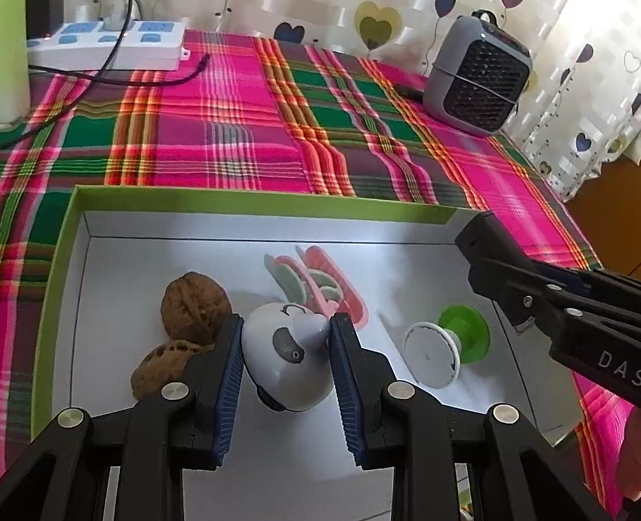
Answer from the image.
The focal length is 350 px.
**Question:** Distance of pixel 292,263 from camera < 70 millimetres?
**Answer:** No

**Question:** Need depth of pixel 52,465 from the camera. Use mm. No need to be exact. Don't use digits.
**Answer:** Forty-eight millimetres

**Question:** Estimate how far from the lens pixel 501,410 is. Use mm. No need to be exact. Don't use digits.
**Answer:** Seventy-one millimetres

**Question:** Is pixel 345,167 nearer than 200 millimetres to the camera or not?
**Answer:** No

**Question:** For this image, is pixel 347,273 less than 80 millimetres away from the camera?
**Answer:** No

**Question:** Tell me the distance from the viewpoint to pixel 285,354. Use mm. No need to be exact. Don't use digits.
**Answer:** One hundred nine millimetres

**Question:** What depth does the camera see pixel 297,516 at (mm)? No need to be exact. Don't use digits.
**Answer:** One hundred ten millimetres

